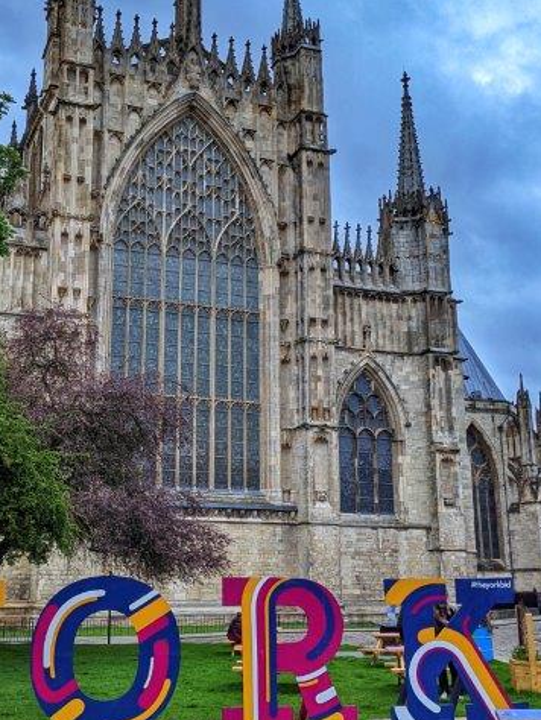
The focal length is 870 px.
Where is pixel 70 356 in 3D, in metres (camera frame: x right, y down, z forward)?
(-5.57, -0.11, 24.07)

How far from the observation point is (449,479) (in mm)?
35362

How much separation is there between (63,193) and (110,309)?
4.50 metres

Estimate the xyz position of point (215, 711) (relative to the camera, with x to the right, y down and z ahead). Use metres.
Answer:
(-0.82, 5.15, 12.92)

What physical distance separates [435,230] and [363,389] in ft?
25.4

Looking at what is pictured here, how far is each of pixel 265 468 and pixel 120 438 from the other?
437 inches

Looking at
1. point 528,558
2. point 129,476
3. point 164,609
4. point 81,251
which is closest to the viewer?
point 164,609

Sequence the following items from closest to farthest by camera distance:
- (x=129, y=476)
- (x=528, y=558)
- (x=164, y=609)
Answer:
(x=164, y=609)
(x=129, y=476)
(x=528, y=558)

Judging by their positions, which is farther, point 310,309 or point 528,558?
point 528,558

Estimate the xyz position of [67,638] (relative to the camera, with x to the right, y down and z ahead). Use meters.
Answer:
(-2.35, 3.23, 10.08)

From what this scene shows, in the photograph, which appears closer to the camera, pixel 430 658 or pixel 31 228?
pixel 430 658

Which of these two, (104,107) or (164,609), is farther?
(104,107)

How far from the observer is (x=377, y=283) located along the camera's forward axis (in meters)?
37.2

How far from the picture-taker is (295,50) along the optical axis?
3739 cm

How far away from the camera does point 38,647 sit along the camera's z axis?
33.1 ft

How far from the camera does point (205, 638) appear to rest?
25.4m

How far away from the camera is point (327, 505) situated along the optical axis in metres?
32.4

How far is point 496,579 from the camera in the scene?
12353mm

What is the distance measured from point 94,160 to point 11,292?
624 centimetres

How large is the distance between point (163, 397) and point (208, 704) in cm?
1237

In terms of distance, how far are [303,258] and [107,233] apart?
7809 millimetres

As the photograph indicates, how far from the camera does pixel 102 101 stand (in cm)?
3298

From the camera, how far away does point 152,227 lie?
110 ft
